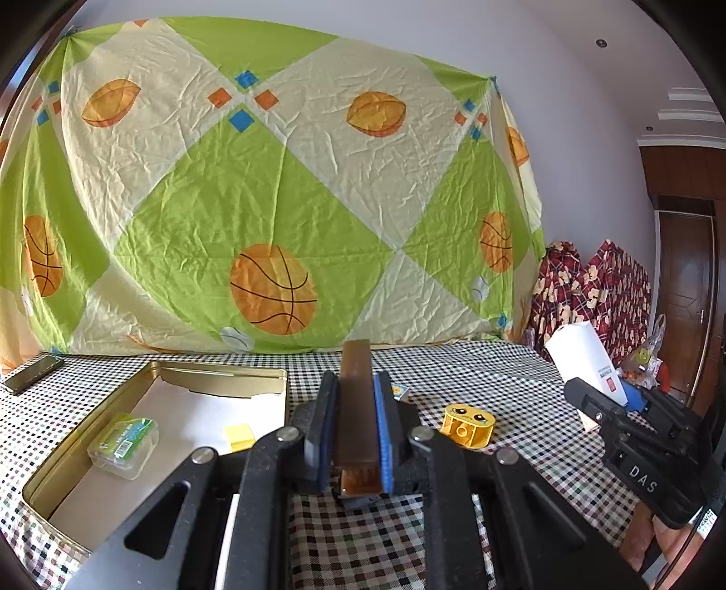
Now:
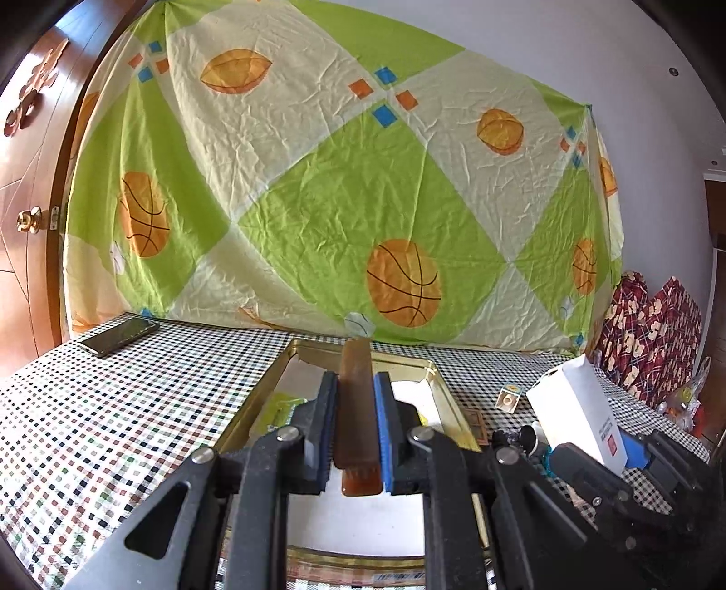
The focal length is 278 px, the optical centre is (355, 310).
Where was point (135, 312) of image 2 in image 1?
[47, 351]
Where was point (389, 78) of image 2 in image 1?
[249, 81]
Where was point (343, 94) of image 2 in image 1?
[201, 106]
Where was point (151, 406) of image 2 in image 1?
[42, 433]
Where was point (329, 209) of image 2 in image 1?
[187, 226]
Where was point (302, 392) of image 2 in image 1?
[155, 413]
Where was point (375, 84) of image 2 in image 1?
[234, 90]
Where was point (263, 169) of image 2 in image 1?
[129, 196]
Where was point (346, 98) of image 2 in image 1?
[204, 110]
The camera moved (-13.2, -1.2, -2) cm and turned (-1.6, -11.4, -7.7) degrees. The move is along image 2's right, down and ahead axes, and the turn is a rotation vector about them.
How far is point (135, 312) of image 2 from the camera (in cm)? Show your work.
Same point in image 1: (47, 351)
Lens distortion: too large to triangulate
Estimated depth ~ 43.7 cm
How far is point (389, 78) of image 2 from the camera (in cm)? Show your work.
Same point in image 1: (249, 81)
Lens distortion: too large to triangulate
Estimated depth ~ 39.5 cm
